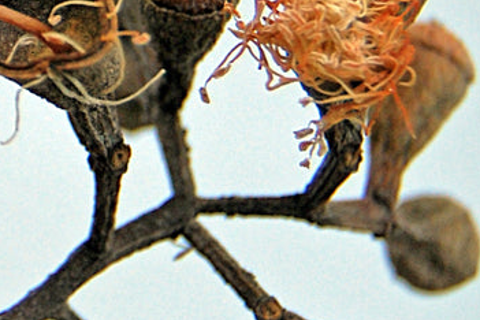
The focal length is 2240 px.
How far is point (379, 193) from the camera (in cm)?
17.0
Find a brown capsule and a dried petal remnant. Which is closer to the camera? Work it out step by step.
Brown capsule: pixel (417, 107), depth ≈ 17.4 cm
Dried petal remnant: pixel (332, 32), depth ≈ 14.8 cm
Compare the depths: 14.8 < 17.4
Closer to the camera: dried petal remnant
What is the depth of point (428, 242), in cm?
18.7
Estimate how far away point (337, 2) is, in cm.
14.8
